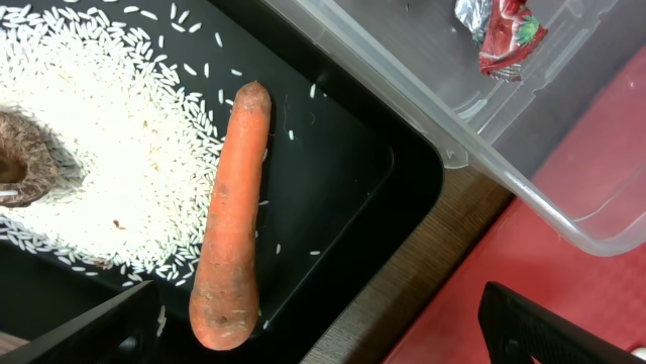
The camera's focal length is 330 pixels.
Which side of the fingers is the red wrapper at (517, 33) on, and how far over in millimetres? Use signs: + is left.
-94
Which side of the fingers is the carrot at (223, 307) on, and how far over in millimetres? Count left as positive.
52
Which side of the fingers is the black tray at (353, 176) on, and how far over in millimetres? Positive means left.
-18
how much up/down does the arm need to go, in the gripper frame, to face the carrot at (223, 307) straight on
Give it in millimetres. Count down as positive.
61
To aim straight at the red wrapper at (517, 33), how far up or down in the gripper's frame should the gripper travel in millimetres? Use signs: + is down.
-68
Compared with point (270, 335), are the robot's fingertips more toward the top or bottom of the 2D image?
top
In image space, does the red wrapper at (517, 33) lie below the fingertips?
no
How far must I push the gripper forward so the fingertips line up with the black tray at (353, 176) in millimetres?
108
